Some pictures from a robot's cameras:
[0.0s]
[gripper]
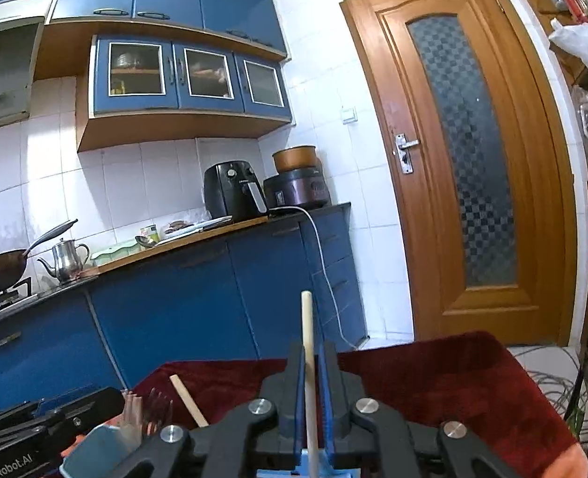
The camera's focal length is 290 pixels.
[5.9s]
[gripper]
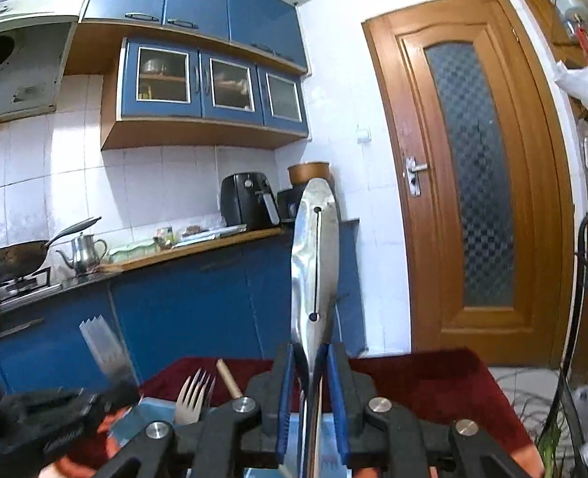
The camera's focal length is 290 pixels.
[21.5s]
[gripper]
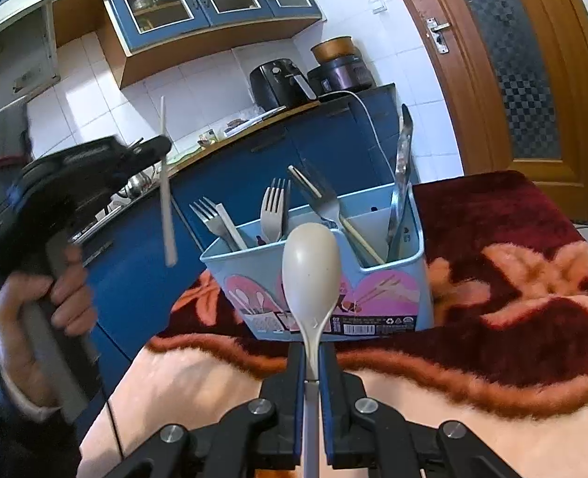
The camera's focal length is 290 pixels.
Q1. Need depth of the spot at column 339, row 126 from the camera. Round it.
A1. 1.1 m

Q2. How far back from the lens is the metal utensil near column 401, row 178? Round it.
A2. 0.2 m

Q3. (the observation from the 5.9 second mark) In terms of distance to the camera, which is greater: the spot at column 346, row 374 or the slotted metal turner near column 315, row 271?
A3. The slotted metal turner near column 315, row 271

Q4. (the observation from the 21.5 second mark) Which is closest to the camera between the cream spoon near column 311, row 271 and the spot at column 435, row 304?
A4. The cream spoon near column 311, row 271

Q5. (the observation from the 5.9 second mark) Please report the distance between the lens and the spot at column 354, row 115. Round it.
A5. 1.4 m

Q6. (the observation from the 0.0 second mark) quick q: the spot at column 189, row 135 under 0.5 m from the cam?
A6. No

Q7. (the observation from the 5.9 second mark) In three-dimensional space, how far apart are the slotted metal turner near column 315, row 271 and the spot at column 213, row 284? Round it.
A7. 0.8 m

